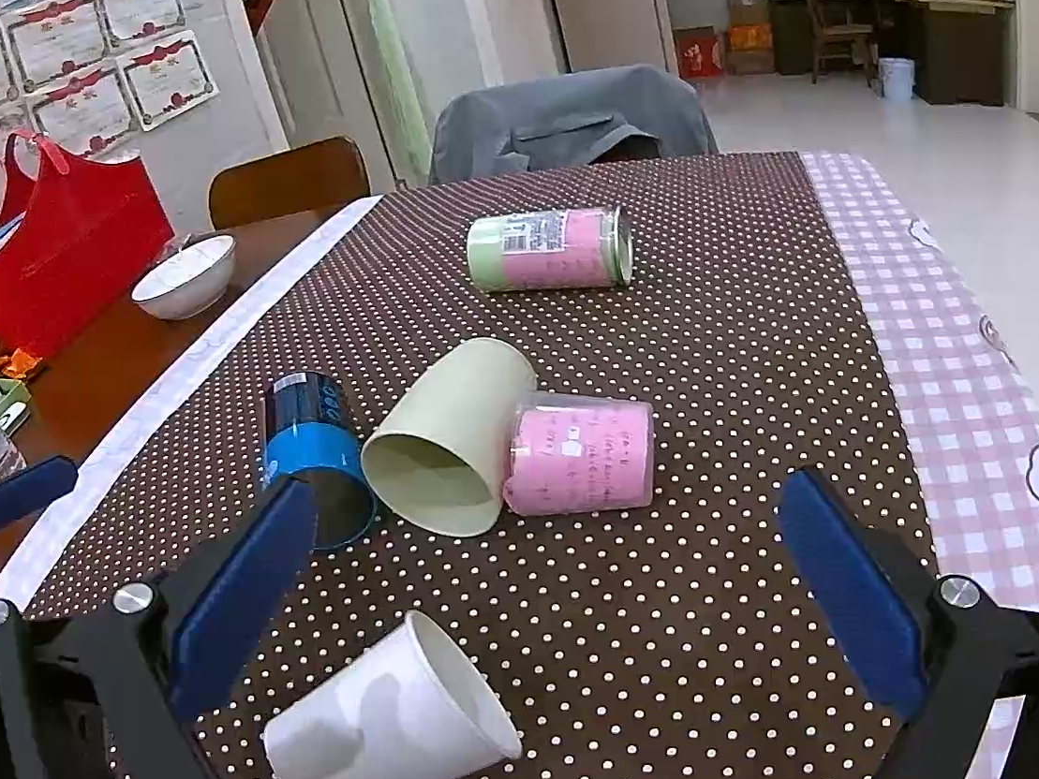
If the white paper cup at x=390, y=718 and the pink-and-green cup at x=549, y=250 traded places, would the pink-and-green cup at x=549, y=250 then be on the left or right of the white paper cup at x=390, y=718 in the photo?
left
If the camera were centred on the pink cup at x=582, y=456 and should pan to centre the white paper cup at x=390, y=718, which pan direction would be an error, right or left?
right
